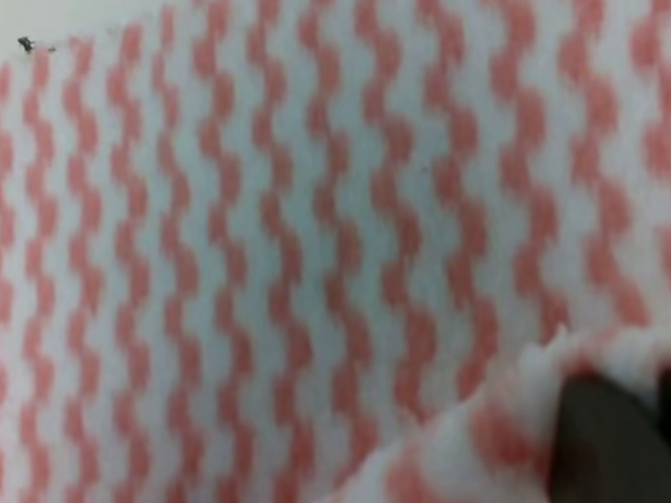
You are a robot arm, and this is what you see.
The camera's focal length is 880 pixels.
Operator: the depth at the spot at pixel x=623, y=316? I need it in millimeters.
Robot: 173 millimeters
Operator: What's the distance between the spot at pixel x=302, y=274 and the spot at pixel x=108, y=150? I need it in millimeters.
Robot: 67 millimeters
Operator: How far back from the lens is the spot at pixel x=360, y=198? I need it in millimeters.
Robot: 197 millimeters
Operator: Given the spot at pixel x=430, y=112 and the spot at pixel x=108, y=150, return the one farther from the camera.
Robot: The spot at pixel x=108, y=150
Operator: What is the distance between the camera and the spot at pixel x=220, y=314? I need it in millimeters.
Robot: 203 millimeters
